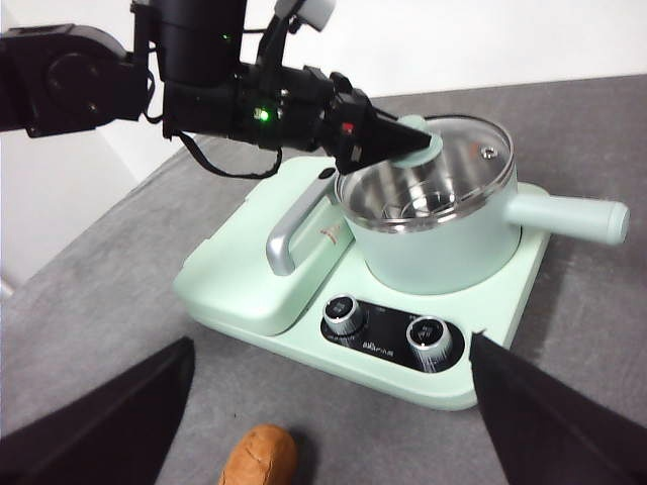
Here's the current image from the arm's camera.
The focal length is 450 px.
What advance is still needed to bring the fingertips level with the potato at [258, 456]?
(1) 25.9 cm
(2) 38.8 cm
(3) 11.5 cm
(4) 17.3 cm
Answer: 4
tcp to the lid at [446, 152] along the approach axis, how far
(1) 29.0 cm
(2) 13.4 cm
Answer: 1
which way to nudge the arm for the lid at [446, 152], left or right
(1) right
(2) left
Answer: 1
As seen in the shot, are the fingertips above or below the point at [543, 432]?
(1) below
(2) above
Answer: 2
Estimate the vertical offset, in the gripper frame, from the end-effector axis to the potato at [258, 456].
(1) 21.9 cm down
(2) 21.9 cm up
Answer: 1
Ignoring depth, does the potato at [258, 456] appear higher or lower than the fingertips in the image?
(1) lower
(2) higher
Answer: 1
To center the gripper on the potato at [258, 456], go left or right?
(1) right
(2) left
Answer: 2
